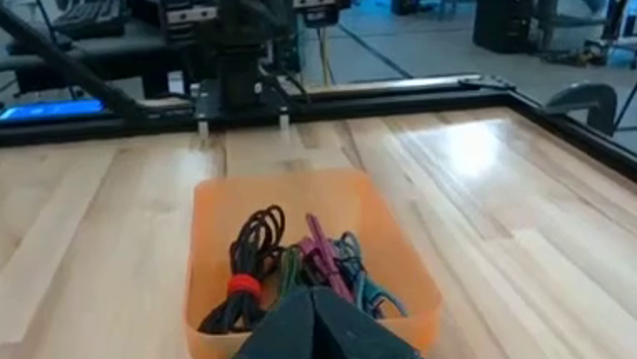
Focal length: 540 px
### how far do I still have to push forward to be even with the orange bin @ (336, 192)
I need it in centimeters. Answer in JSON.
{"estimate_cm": 29.9}

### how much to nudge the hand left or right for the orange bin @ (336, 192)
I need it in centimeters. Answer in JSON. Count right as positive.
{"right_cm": 4.6}

